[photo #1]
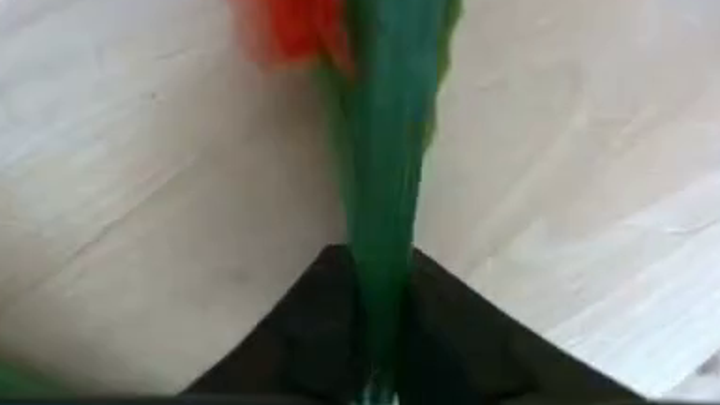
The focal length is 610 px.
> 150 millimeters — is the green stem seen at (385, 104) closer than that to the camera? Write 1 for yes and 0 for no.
1
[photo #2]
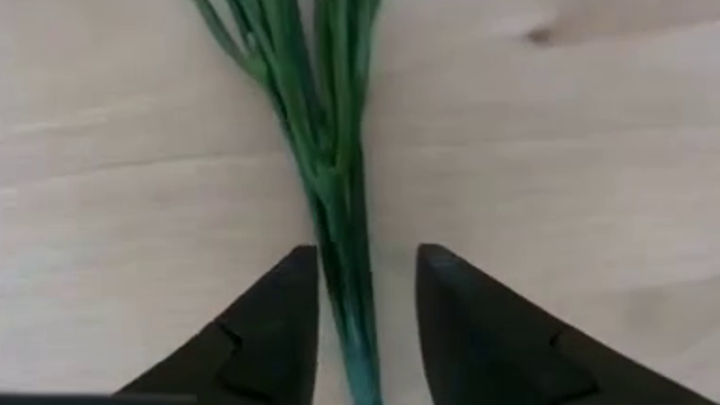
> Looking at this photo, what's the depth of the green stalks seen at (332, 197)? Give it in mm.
110 millimeters.
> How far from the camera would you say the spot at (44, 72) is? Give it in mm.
108 millimeters.
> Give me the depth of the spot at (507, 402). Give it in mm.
69 millimeters.
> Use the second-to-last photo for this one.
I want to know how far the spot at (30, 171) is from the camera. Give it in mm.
96 millimeters.
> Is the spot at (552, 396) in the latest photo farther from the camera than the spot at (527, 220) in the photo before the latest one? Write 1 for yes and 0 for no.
0
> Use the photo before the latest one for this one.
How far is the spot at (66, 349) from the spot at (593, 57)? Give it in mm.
111 millimeters.
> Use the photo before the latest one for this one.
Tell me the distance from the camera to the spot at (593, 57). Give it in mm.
121 millimeters.
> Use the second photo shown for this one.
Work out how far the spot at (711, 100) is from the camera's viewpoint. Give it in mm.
120 millimeters.
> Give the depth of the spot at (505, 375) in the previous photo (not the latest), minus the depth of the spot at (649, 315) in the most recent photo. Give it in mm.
-61 millimeters.
